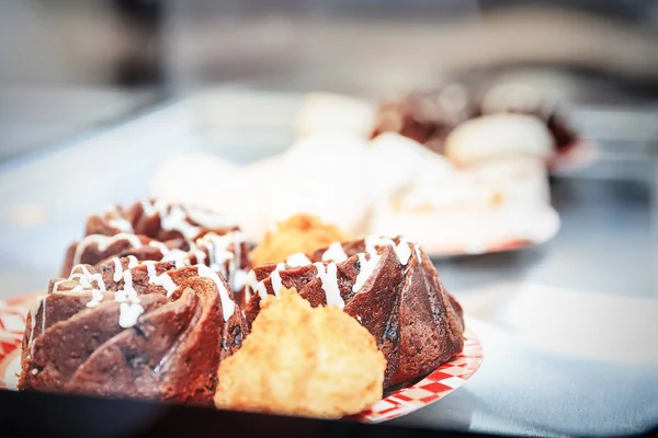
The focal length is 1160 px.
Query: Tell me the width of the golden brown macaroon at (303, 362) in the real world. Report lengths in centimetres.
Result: Approximately 6.4 cm.
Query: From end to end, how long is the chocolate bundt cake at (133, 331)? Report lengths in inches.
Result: Approximately 3.4 in.
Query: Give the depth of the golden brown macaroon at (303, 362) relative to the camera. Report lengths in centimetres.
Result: Approximately 45.1 cm.
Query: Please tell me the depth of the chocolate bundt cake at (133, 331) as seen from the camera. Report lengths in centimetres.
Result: Approximately 44.6 cm.
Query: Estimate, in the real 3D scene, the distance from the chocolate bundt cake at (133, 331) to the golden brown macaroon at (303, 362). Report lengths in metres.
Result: Approximately 0.066 m.
